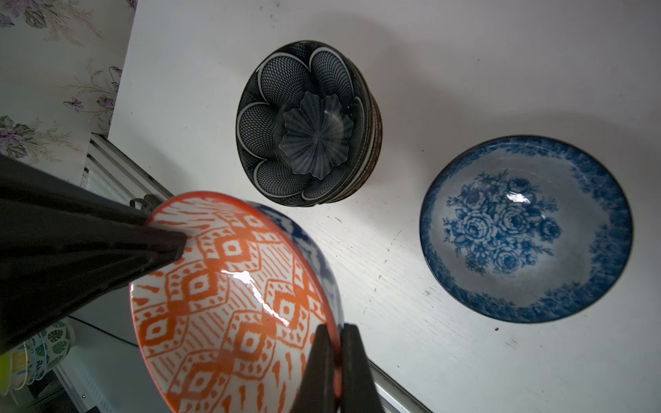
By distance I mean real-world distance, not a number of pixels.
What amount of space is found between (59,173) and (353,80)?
630 millimetres

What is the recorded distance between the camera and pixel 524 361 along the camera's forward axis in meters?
0.217

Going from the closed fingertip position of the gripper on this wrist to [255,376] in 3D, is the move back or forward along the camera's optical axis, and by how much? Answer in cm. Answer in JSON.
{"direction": "forward", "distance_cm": 3.6}

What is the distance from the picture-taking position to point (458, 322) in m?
0.236

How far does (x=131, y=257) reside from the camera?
0.343ft

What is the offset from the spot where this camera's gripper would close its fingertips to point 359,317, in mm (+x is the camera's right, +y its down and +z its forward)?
(33, 73, 180)

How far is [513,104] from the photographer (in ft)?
0.693

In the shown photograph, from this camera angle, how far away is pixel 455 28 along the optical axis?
0.730 ft

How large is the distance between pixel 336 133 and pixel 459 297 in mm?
157

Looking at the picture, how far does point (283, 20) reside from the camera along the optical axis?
11.54 inches

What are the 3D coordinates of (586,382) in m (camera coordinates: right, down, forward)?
(0.221, 0.144, 0.201)

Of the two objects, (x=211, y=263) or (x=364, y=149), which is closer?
(x=211, y=263)

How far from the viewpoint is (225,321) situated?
0.141m

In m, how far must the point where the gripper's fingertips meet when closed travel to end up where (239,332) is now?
0.077

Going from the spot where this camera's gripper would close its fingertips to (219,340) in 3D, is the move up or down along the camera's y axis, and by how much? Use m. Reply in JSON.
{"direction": "down", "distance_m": 0.024}

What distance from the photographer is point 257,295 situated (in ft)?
0.479

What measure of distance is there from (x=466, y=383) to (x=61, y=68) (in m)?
0.741

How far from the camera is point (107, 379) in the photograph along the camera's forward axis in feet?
1.625

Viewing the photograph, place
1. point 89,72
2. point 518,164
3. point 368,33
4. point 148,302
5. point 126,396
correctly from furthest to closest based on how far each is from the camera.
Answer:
1. point 126,396
2. point 89,72
3. point 368,33
4. point 518,164
5. point 148,302

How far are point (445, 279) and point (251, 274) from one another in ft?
0.473

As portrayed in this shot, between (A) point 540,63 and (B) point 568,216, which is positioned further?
(A) point 540,63

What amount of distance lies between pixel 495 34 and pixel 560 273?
19.8cm

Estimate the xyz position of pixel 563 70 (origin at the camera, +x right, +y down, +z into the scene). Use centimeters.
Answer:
(19.7, -10.7, 19.6)

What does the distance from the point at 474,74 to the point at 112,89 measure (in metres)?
0.634

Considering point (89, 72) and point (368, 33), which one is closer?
point (368, 33)

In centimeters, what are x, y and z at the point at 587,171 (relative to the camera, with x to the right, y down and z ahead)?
(16.6, -2.1, 15.0)

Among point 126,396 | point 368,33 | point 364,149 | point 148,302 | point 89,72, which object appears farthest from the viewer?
point 126,396
